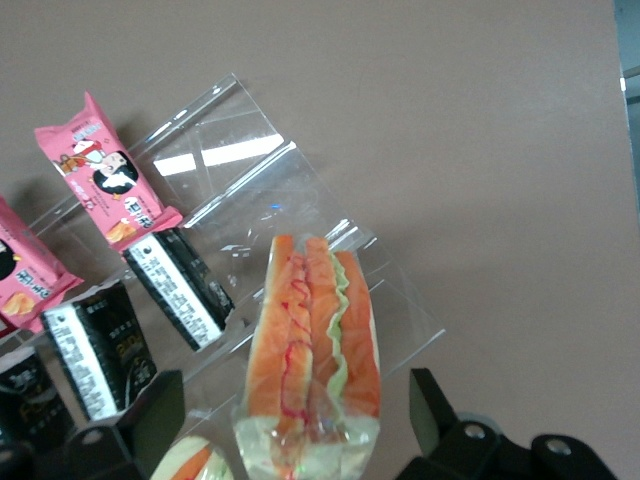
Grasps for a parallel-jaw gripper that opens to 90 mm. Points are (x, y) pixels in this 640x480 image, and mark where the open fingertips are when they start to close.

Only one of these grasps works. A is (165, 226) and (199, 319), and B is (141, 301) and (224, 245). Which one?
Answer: B

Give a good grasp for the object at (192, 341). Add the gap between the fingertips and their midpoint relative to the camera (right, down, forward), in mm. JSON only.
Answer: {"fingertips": [[153, 306], [229, 268]], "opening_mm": 56, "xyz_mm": [-88, 31, 256]}

